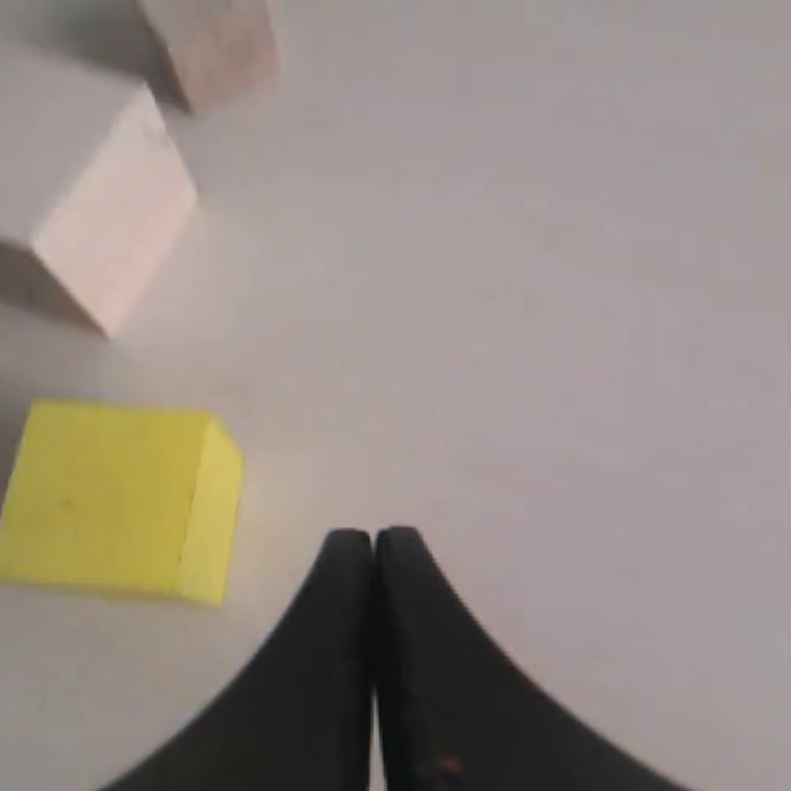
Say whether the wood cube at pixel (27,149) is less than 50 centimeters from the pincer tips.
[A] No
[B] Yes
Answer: B
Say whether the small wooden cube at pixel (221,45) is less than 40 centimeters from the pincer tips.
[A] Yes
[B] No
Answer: A
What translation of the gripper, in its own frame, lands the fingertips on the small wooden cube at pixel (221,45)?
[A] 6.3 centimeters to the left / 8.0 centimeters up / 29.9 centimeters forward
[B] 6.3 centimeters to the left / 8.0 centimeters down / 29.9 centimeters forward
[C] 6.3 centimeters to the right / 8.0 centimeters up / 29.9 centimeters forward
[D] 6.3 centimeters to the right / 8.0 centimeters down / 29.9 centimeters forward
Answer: A
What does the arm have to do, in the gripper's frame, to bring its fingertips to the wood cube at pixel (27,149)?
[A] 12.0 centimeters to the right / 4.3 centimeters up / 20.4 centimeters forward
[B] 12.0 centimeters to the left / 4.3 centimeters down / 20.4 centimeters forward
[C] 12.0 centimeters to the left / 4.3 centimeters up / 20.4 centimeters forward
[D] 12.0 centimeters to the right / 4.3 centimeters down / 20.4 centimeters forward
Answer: C
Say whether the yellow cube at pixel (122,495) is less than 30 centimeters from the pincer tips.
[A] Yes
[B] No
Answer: A
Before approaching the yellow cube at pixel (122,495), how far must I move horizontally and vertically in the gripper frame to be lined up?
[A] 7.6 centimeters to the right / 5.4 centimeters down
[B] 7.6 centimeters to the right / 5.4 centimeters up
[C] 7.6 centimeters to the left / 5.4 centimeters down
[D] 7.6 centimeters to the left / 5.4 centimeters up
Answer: C
